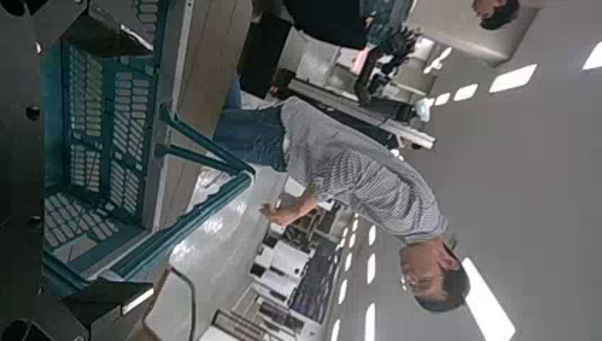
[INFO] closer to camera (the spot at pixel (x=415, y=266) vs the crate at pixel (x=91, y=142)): the crate at pixel (x=91, y=142)
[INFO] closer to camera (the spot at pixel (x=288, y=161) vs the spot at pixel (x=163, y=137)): the spot at pixel (x=163, y=137)
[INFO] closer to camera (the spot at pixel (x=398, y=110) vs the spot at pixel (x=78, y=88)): the spot at pixel (x=78, y=88)
